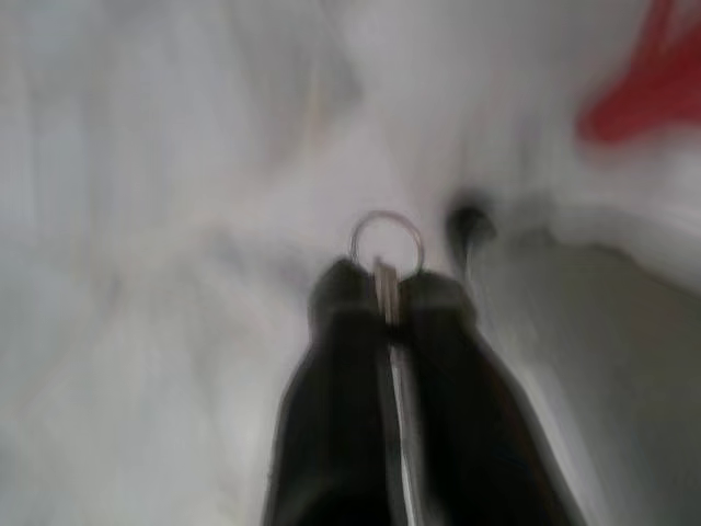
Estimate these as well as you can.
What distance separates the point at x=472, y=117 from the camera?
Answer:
60.1 cm
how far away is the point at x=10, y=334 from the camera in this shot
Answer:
82.8 cm
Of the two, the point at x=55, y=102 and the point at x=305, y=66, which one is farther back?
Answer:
the point at x=55, y=102
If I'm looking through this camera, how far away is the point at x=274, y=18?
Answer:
63.9 cm
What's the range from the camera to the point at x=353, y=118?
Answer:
62.7 cm
